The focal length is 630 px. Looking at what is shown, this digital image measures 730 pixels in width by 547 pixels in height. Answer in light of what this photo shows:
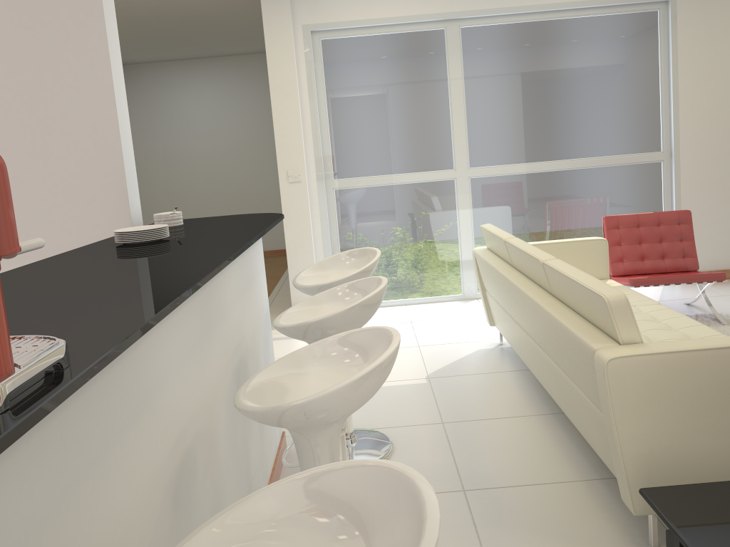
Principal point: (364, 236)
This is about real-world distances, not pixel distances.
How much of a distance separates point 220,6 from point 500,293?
4.66m

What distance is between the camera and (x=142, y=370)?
1397 mm

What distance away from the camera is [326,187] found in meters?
6.00

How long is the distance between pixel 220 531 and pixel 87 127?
2.54 m

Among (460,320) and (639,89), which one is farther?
(639,89)

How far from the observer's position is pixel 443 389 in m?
3.92

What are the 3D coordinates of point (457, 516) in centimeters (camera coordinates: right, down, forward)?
(37, 114, 256)

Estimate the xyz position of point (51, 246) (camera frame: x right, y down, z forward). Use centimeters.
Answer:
(-155, 5, 312)

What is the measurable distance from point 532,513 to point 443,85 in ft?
13.8

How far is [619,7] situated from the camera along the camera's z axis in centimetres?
582

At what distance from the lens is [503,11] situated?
5760mm

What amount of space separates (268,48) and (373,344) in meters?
4.52

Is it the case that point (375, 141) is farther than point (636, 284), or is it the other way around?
point (375, 141)

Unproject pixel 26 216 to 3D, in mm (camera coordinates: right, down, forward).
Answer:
(-1663, -99, 3102)

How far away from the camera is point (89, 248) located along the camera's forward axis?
2.43 m

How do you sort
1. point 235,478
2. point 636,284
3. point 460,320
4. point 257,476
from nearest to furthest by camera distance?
1. point 235,478
2. point 257,476
3. point 636,284
4. point 460,320

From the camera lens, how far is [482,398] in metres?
3.72

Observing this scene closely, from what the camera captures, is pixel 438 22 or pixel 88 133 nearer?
pixel 88 133

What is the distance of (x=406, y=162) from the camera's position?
19.7ft

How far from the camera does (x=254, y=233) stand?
2.49m

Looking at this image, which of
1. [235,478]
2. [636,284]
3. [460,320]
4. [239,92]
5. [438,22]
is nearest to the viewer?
[235,478]

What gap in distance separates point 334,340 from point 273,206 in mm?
8399

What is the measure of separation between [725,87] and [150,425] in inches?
242
